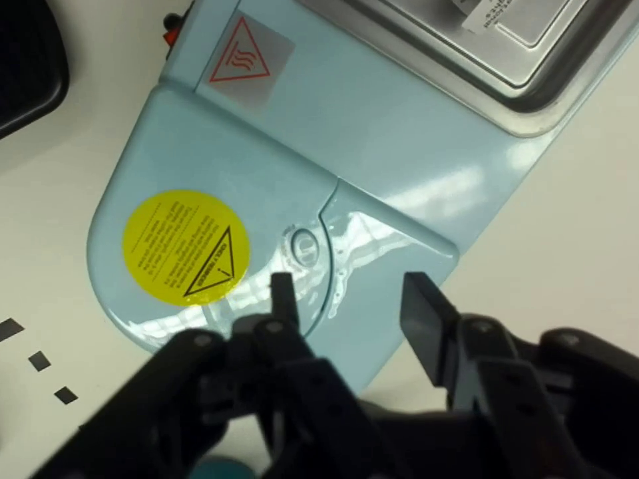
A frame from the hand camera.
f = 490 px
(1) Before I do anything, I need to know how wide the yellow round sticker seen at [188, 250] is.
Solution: About 2.5 inches.
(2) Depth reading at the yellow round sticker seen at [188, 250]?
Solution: About 9.6 inches.
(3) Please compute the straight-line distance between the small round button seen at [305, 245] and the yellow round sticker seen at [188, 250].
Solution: About 2.3 inches.
